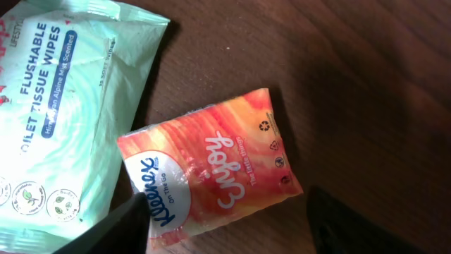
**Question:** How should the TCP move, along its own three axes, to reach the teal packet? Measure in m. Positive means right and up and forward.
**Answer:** [-0.064, 0.062, 0.035]

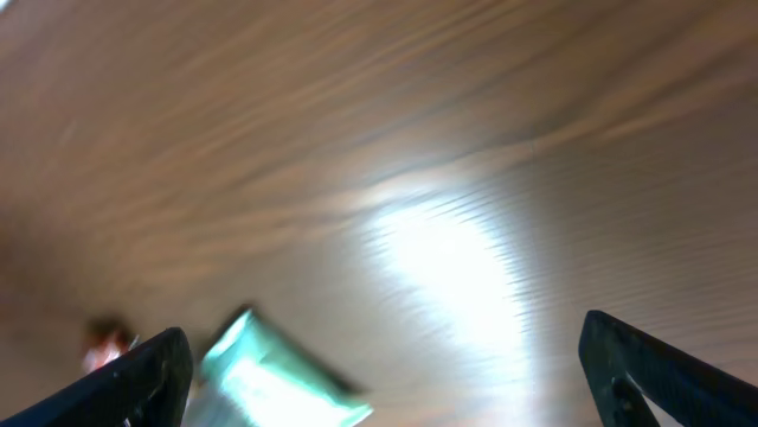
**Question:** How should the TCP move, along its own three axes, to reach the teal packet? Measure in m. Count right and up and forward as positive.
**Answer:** [-0.072, -0.176, 0.137]

